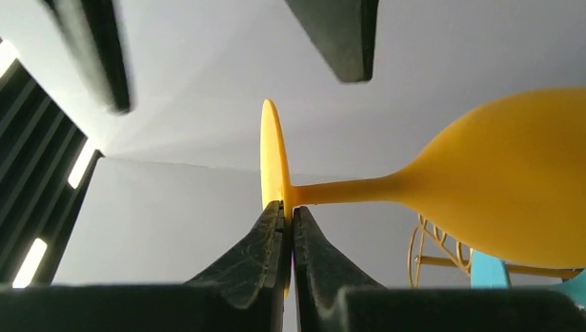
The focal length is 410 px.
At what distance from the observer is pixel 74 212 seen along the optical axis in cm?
266.8

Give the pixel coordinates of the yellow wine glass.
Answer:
(567, 167)

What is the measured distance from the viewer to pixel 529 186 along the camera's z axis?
14.0 cm

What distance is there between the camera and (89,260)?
80.8cm

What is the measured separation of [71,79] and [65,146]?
2168 millimetres

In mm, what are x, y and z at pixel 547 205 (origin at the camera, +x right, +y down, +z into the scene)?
(87, 13, 139)

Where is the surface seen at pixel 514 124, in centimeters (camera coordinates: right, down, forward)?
(8.1, -1.5, 14.9)

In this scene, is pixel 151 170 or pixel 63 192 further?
pixel 63 192

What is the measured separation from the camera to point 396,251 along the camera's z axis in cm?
81.5

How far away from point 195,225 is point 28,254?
6.534ft

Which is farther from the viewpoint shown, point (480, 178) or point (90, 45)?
point (480, 178)

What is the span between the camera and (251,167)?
35.84 inches

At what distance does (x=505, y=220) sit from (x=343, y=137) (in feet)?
2.167

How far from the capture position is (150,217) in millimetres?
854

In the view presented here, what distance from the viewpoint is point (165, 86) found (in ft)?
2.246

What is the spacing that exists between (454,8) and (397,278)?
488mm

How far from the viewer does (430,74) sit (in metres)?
0.653

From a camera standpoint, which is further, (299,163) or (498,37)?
(299,163)
